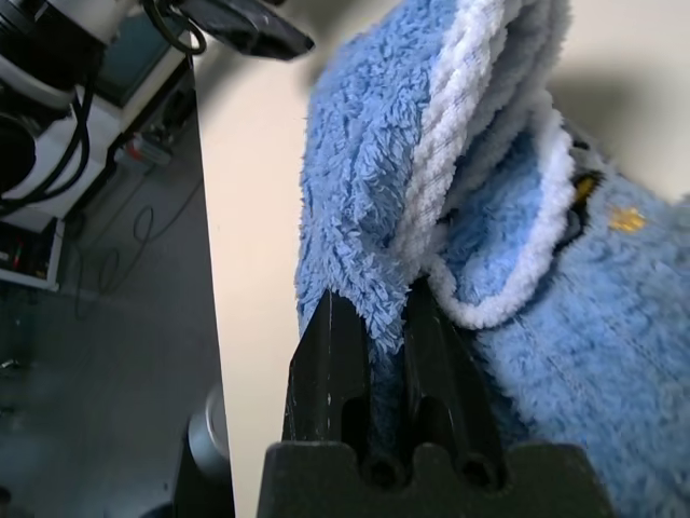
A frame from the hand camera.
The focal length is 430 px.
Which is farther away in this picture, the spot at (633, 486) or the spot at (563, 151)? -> the spot at (563, 151)
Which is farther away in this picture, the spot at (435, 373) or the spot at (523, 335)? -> the spot at (523, 335)
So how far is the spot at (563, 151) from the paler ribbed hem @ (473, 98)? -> 1.2in
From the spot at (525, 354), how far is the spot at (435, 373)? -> 1.4in
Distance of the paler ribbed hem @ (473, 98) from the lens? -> 3.8in
